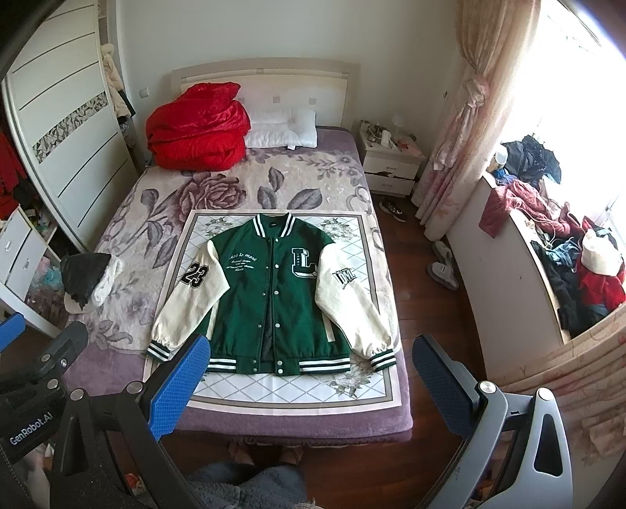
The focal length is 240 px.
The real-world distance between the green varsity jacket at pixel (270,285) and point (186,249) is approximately 457 millimetres.
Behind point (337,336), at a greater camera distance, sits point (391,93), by 720 millimetres.
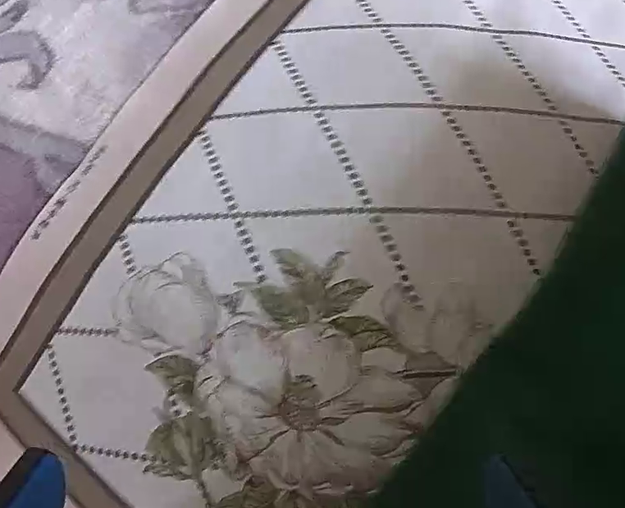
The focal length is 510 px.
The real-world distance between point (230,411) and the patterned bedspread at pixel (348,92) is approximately 155 millimetres.
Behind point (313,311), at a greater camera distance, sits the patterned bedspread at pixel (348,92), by 35 millimetres.
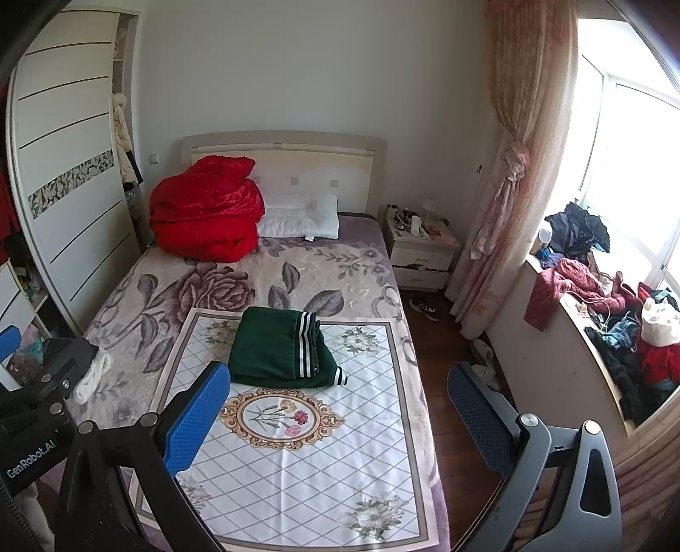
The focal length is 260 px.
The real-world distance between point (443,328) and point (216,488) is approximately 2011 millimetres.
